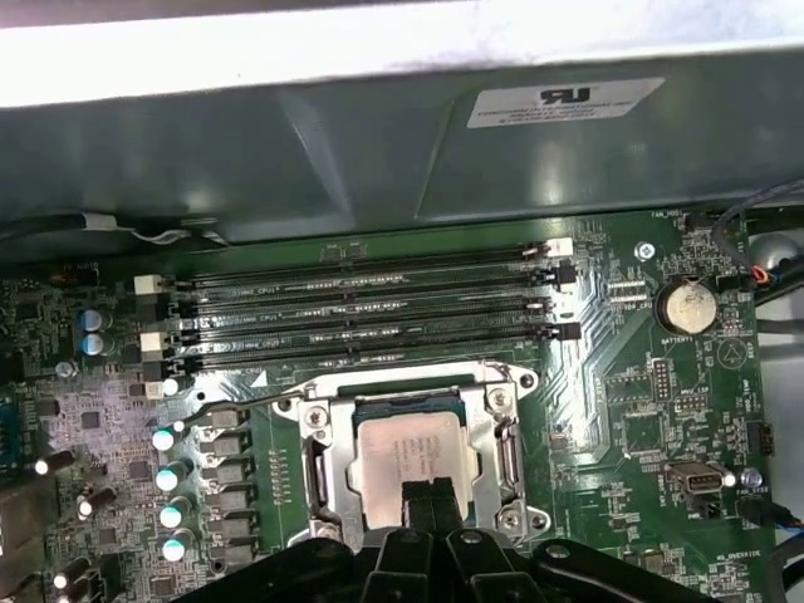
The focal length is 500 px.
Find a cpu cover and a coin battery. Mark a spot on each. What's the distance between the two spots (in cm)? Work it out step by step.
Cpu cover: pixel (505, 454), depth ≈ 18.9 cm
Coin battery: pixel (685, 305), depth ≈ 19.2 cm
Gap across the image ≈ 9.0 cm
Depth gap = 19.2 - 18.9 = 0.3 cm
Total distance = √(gap across the image² + depth gap²) = √(9.0² + 0.3²) = 9.0 cm
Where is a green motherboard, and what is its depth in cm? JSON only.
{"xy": [628, 429], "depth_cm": 19.7}
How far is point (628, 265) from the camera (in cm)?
19.7
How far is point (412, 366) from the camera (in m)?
0.19
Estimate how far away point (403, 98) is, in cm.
7.7
